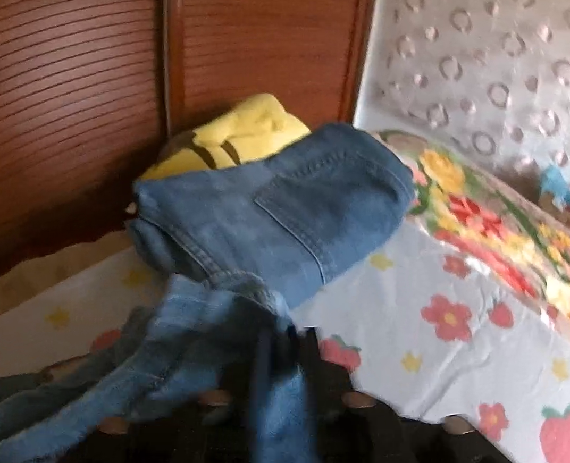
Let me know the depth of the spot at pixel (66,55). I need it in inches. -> 18.3 inches
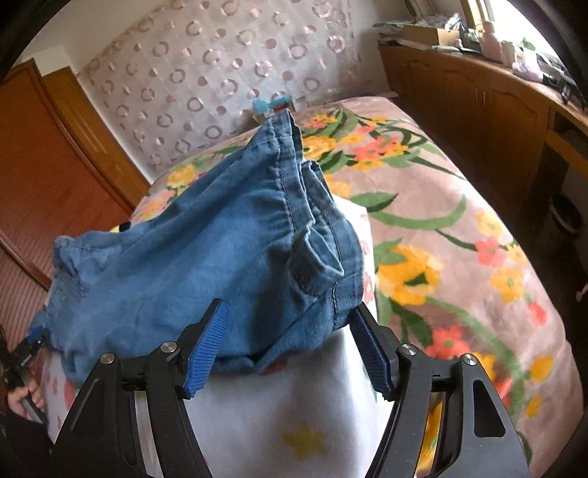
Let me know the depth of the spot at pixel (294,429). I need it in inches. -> 3.8 inches
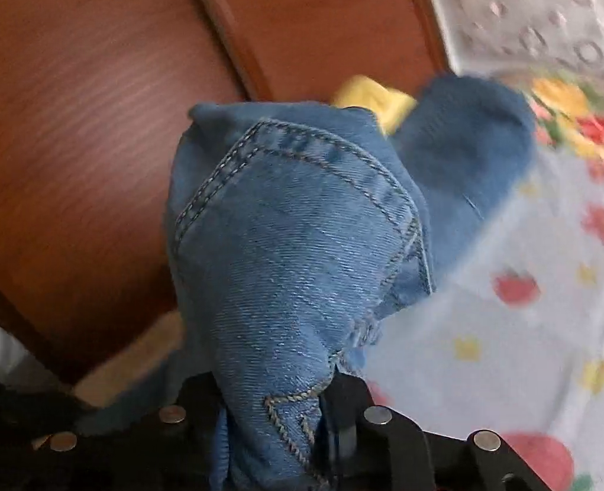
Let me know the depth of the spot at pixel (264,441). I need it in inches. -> 3.3 inches
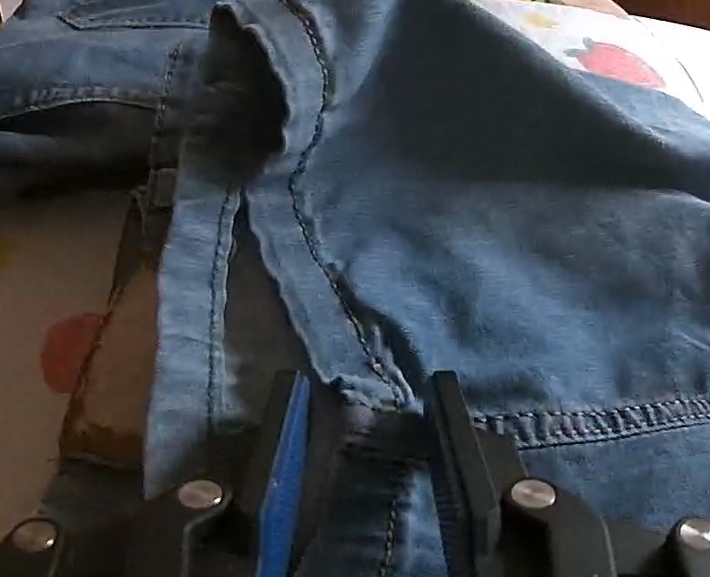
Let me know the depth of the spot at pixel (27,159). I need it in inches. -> 7.6 inches
